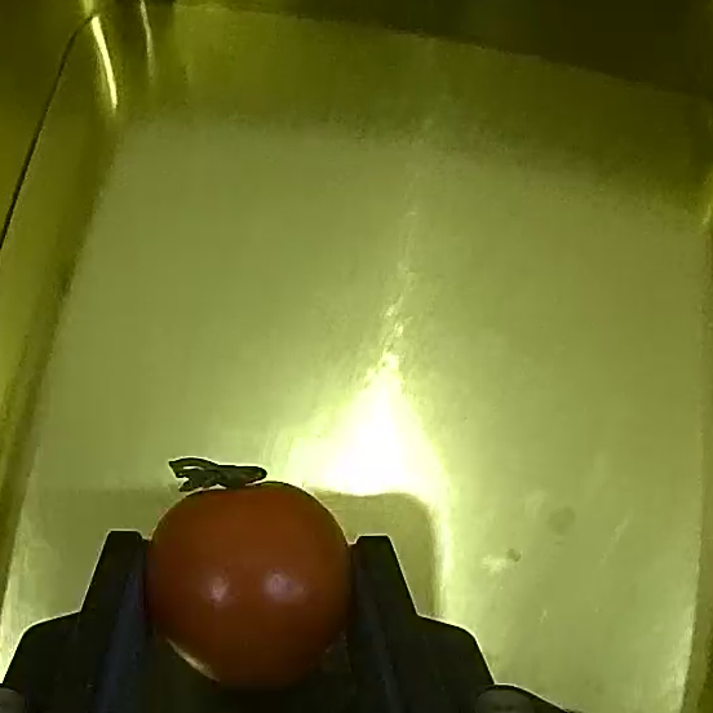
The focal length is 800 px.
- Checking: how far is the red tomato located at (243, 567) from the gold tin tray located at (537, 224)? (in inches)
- 3.6 inches
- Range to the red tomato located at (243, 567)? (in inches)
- 4.1 inches
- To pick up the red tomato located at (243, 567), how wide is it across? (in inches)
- 1.1 inches
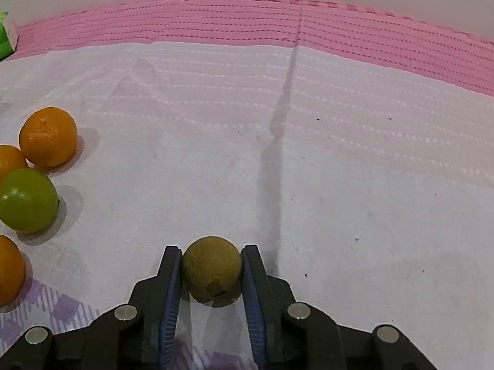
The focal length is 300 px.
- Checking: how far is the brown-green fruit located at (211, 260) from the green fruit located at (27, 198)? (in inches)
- 3.8 inches
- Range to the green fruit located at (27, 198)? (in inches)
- 5.1 inches
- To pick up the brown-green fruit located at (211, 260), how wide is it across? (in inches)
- 0.9 inches
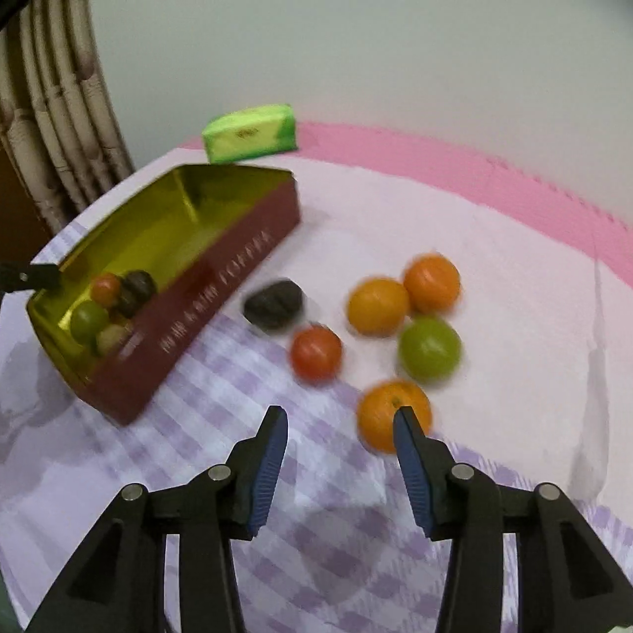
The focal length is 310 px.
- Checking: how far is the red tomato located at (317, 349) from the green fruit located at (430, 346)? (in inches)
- 2.3 inches
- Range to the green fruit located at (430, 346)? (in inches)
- 5.9 inches
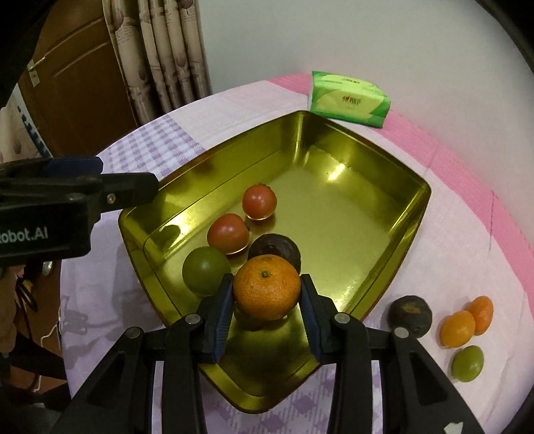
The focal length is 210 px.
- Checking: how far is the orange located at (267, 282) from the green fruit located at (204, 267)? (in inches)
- 2.1 inches
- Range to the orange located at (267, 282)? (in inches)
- 4.0 inches
